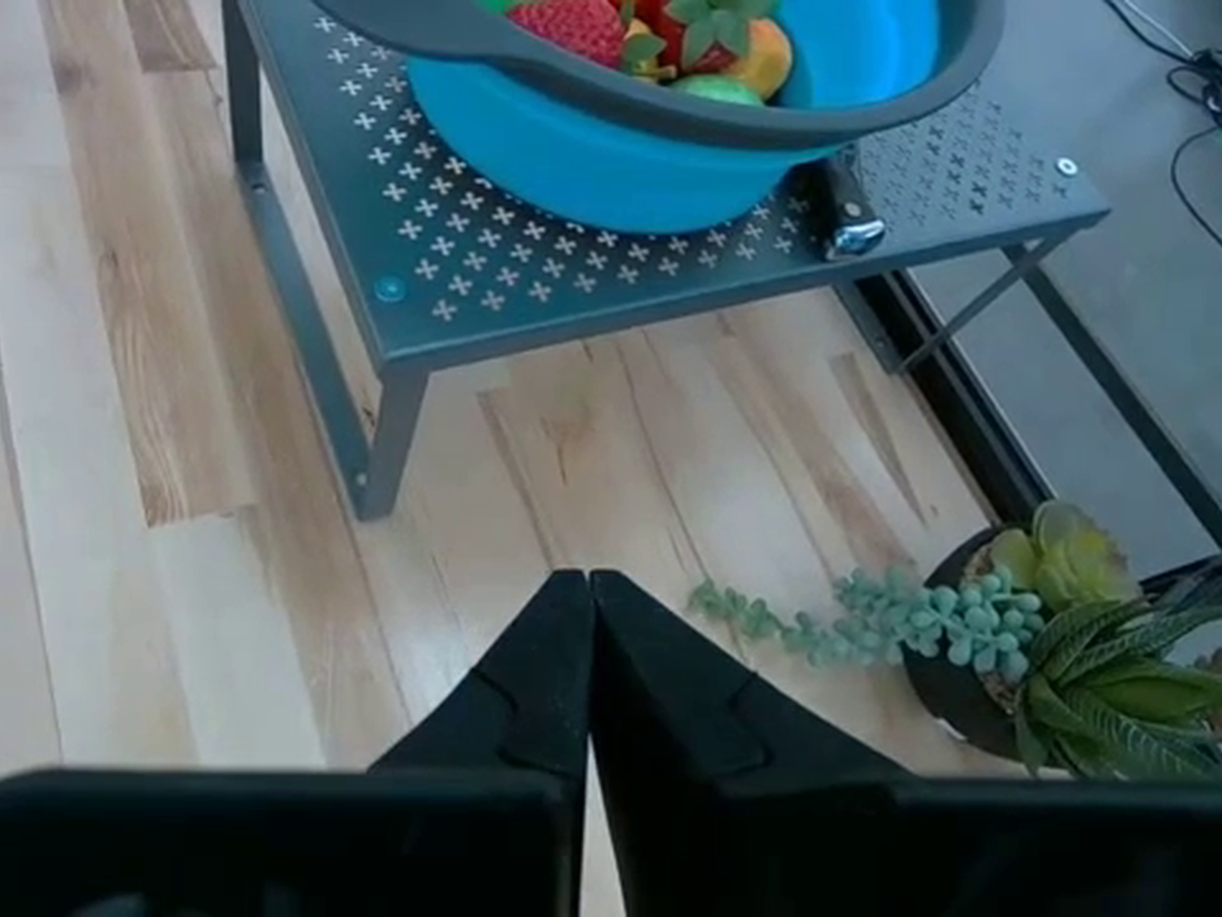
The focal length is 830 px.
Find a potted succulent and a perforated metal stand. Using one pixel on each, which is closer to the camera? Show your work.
Potted succulent: pixel (1032, 638), depth ≈ 31.9 cm
Perforated metal stand: pixel (477, 278), depth ≈ 25.8 cm
Compare the depths: 25.8 < 31.9
Answer: perforated metal stand
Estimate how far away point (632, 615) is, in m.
0.089
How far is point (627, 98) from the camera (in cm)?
18.9
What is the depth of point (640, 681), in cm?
7.5
